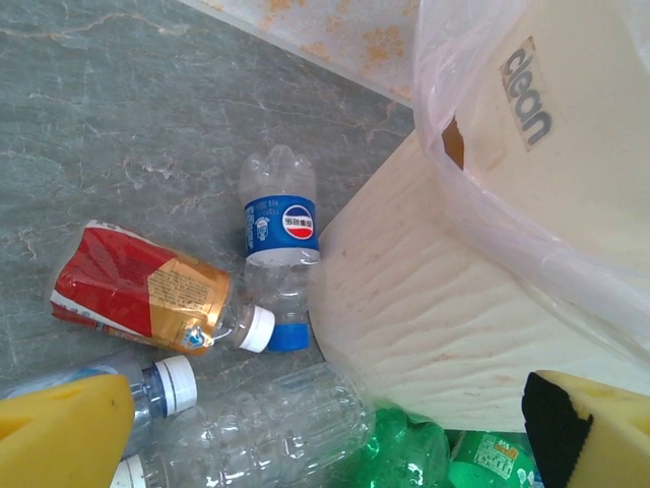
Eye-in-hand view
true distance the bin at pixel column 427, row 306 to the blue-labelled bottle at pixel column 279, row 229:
12.4 cm.
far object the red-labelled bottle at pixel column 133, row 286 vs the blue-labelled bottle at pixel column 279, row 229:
The blue-labelled bottle.
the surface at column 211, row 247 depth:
31.9 cm.
